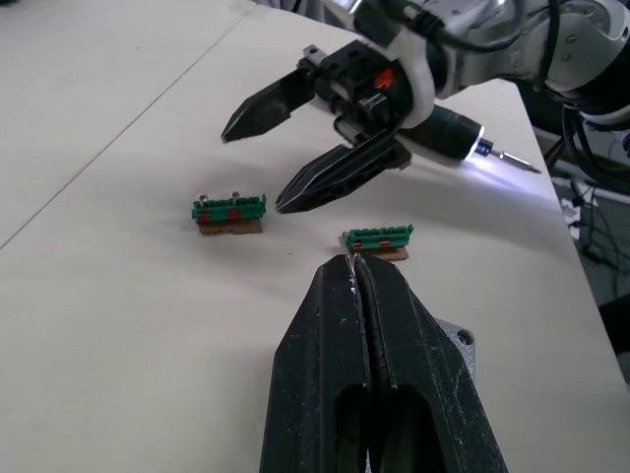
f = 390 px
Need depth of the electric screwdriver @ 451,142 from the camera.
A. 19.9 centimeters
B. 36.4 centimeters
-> B
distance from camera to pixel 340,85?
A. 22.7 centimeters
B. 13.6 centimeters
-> A
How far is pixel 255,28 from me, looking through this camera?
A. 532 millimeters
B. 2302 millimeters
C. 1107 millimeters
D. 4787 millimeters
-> A
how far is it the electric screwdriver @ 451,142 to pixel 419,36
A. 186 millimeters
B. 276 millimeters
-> A
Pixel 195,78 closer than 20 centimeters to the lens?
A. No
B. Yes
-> A
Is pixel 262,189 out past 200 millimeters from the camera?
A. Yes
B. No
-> A
